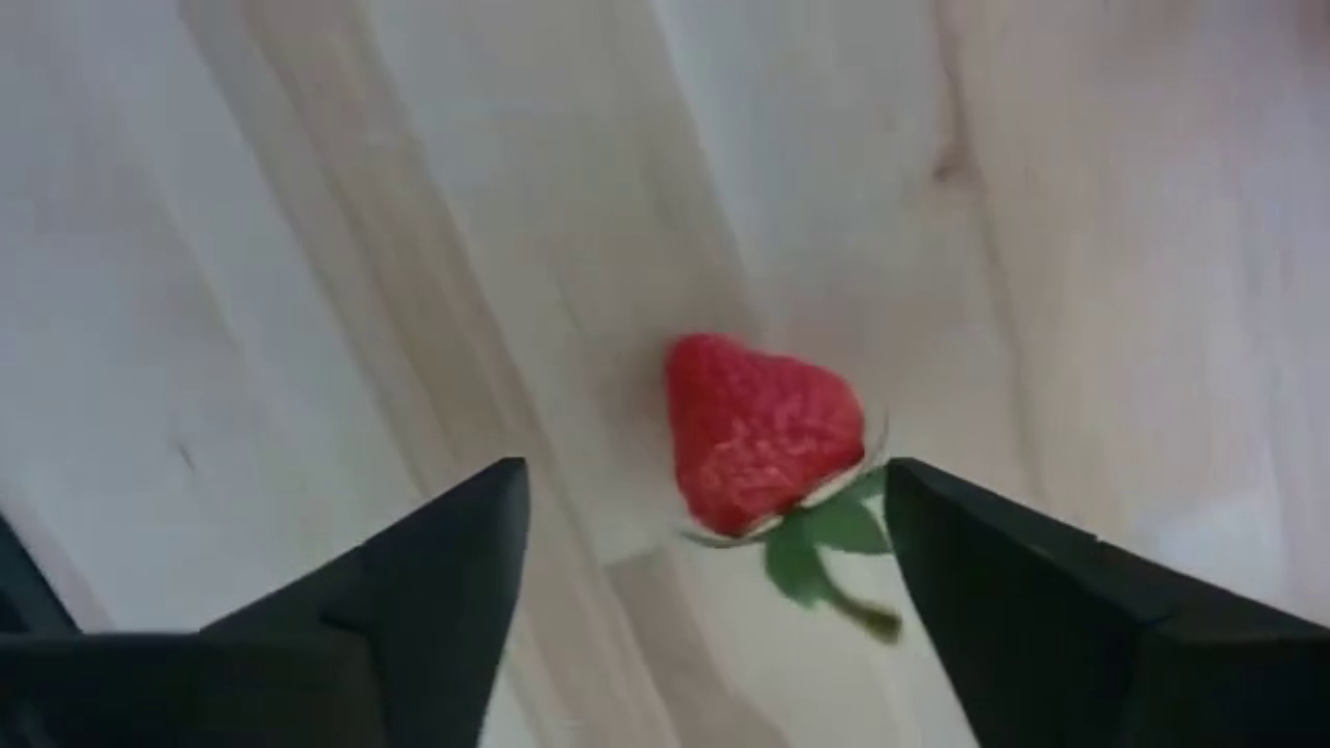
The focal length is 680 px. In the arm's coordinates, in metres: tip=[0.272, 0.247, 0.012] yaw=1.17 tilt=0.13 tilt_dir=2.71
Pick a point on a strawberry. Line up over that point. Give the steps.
Strawberry: pixel (763, 408)
Spot straight below the gripper: (727, 487)
Gap right in the image ≈ 0.007 m
Gap up in the image ≈ 0.013 m
Image right, in the arm's axes = (cos(yaw), sin(yaw)) = (cos(1.17), sin(1.17)) = (0.390, 0.921)
Image up, in the arm's axes = (-sin(yaw), cos(yaw)) = (-0.921, 0.390)
Move = gap right × image right + gap up × image up = 0.007 × (0.390, 0.921) + 0.013 × (-0.921, 0.390) = (-0.009, 0.012) m
Goal = tip + move = (0.272, 0.247) + (-0.009, 0.012) = (0.263, 0.259) m
Length of the move = √((-0.009)² + 0.012²) = 0.015 m
Lined up to begin with (within 0.02 m)? 0.015 < 0.02, so yes
